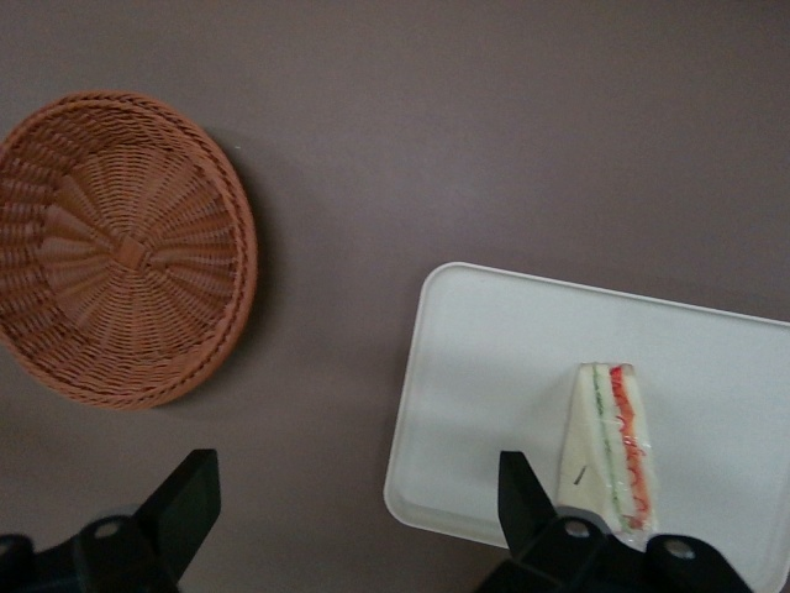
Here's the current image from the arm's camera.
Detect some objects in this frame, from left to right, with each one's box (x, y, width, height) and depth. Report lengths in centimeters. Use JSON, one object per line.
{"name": "brown wicker basket", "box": [0, 91, 257, 318], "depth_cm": 48.3}
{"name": "white tray", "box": [385, 263, 405, 330], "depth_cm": 45.9}
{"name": "wrapped sandwich", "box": [558, 363, 100, 184], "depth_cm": 38.1}

